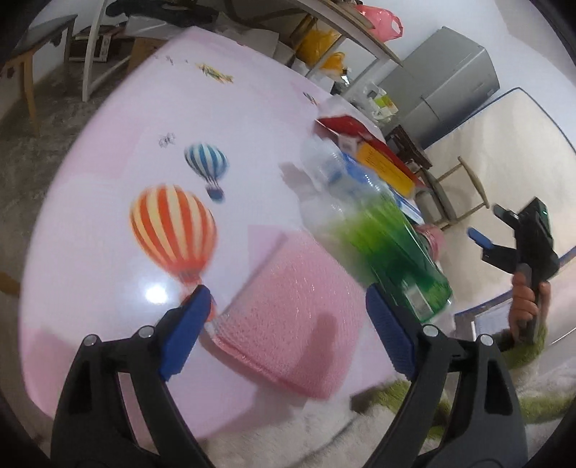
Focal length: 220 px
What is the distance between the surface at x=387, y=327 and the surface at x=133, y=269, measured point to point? 13.7 centimetres
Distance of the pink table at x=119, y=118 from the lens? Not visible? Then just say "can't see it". 13.6 centimetres
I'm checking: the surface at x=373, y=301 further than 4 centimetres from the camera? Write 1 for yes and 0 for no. 1
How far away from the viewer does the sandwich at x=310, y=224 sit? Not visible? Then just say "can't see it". can't see it
